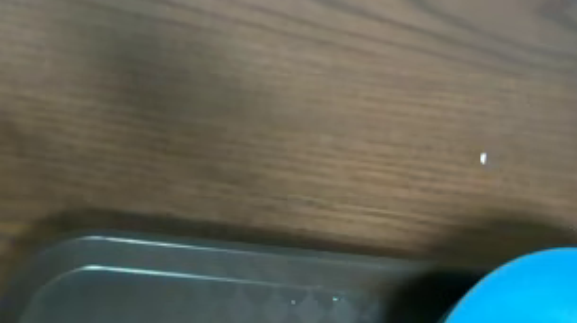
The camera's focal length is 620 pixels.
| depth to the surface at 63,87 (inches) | 12.0 |
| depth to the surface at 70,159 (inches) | 11.5 |
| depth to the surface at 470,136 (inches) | 15.2 |
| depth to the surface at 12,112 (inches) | 11.4 |
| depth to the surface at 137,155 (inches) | 12.0 |
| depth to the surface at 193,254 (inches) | 11.4 |
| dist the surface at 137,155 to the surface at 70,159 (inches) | 1.3 |
